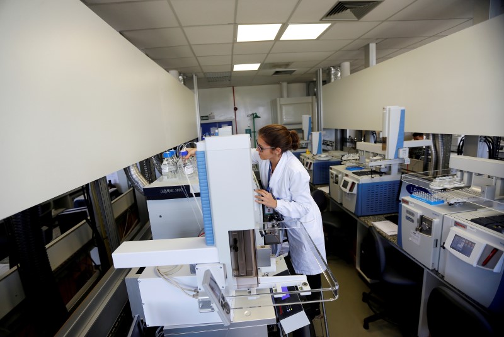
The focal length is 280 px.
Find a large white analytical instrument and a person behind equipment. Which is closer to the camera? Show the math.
Large white analytical instrument: at (376, 169), depth ≈ 300.1 cm
Person behind equipment: at (290, 199), depth ≈ 213.4 cm
Depths: 213.4 < 300.1
Closer to the camera: person behind equipment
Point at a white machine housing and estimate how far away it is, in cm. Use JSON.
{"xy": [425, 228], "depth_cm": 194.1}
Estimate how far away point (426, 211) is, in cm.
194.8
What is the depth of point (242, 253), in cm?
123.8
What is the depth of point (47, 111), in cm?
118.0
